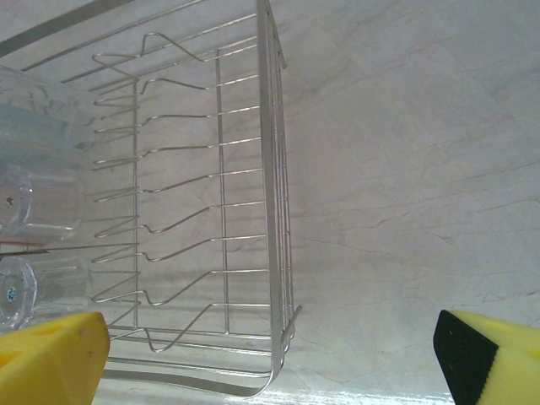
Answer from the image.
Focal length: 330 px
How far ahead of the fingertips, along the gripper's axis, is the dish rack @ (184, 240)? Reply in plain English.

To be level with the dish rack @ (184, 240), the gripper must still advance 23 cm.

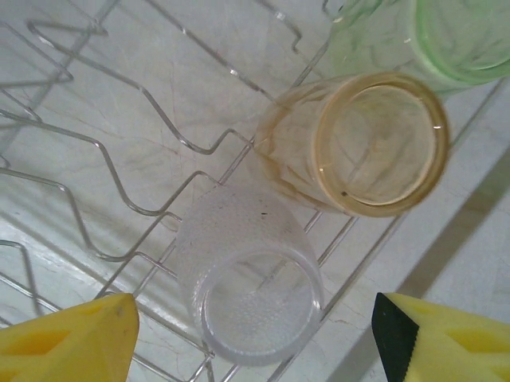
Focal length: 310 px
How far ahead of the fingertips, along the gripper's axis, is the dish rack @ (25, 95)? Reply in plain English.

To be level with the dish rack @ (25, 95), the gripper must still advance 13 cm.

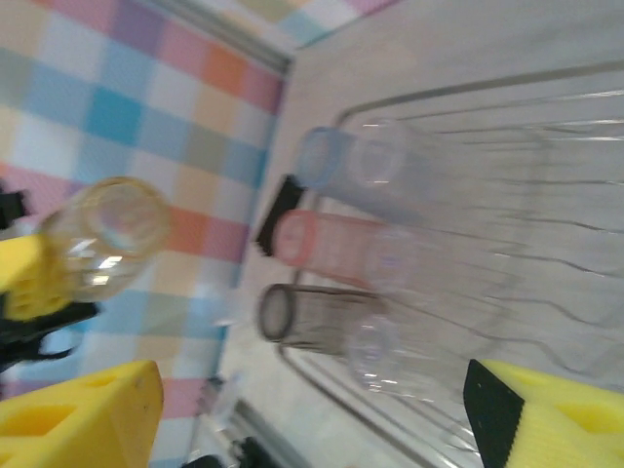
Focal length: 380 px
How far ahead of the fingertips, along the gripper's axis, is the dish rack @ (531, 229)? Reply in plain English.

To be level with the dish rack @ (531, 229), the gripper must still advance 26 cm.

